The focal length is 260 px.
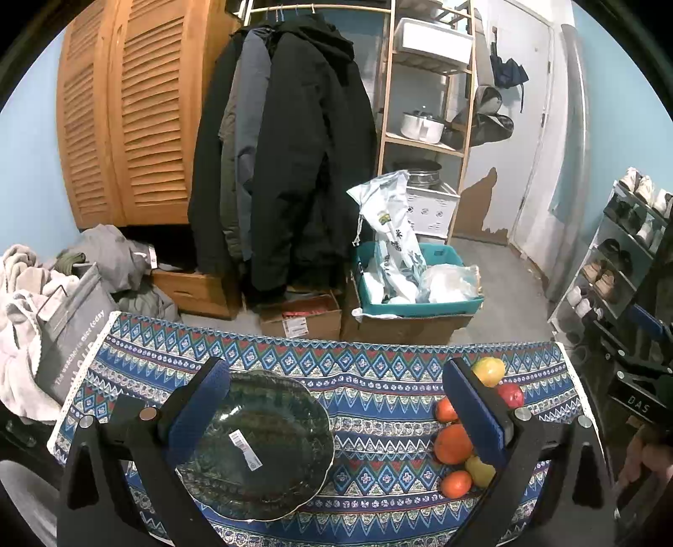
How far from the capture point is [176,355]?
0.425 m

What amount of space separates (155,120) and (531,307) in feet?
6.217

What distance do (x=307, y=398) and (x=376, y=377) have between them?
0.139m

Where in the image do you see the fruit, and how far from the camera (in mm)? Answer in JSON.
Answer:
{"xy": [452, 444], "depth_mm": 294}

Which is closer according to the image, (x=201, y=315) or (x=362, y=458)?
(x=362, y=458)

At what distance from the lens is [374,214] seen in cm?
58.2

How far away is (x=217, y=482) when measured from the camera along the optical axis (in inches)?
10.46

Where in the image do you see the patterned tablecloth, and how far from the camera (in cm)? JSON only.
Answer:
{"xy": [370, 396], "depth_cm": 39.8}

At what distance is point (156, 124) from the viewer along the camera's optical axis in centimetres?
49.7

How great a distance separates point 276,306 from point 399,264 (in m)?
0.454

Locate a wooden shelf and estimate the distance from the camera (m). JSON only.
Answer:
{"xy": [422, 145], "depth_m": 0.707}

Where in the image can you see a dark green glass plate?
[269,446]

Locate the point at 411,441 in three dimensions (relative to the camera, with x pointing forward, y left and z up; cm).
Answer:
(34.5, -12.3, -25.3)

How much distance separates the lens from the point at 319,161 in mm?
562

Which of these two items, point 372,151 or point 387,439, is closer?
point 387,439

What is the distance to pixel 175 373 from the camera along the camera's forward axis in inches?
15.89

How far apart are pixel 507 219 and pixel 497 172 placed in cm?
39.7

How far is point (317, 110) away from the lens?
19.86 inches

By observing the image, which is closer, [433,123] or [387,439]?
[387,439]

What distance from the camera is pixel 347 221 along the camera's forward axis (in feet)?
2.146

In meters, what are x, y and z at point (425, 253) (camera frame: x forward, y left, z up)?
(0.831, -0.306, 0.102)
